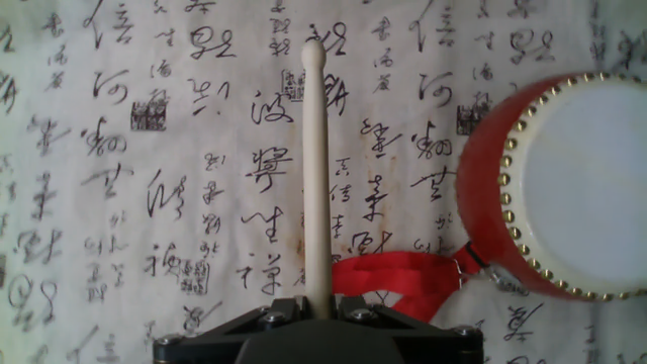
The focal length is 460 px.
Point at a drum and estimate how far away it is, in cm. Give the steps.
Position in the image: (566, 182)
Edge pixels: (551, 79), (551, 294)
Span in pixels = 294 - 79 = 215 px
Physical span ≈ 16.3 cm
Depth = focal length * physical span / span in pixels = 460 * 16.3 / 215 = 34.9 cm
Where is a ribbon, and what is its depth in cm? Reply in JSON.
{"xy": [405, 278], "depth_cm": 41.2}
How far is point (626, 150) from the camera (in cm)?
32.9
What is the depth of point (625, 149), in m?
0.329
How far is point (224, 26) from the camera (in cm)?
43.3
